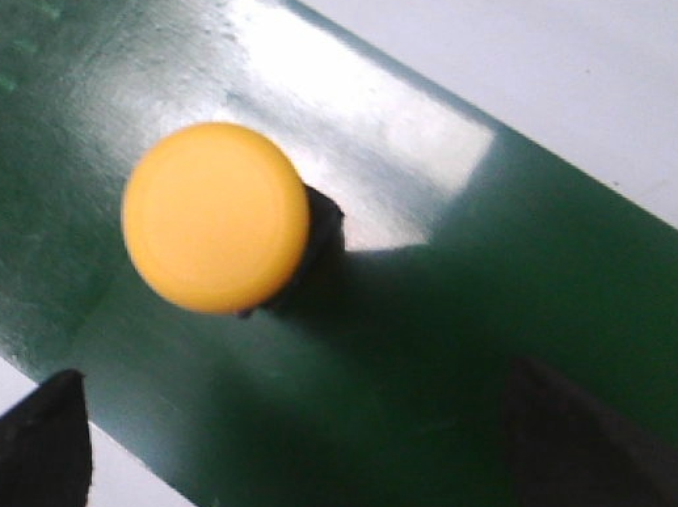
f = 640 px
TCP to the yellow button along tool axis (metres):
0.010
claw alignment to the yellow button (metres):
left: 0.016, up: 0.037
